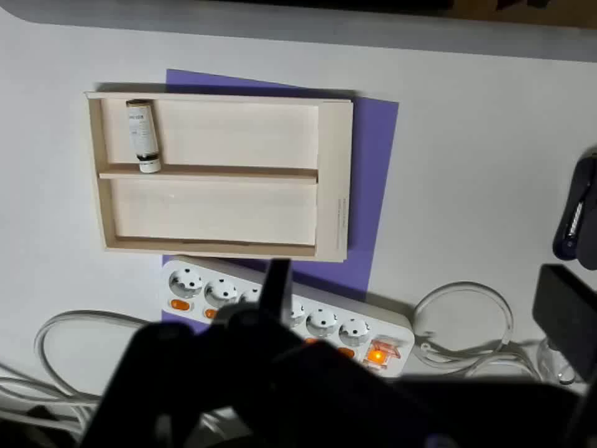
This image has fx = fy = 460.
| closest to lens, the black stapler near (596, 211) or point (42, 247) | black stapler near (596, 211) |
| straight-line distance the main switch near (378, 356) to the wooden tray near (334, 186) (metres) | 0.22 |
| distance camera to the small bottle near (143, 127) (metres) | 0.51 |
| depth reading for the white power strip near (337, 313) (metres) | 0.55 |
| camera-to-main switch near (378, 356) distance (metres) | 0.56 |
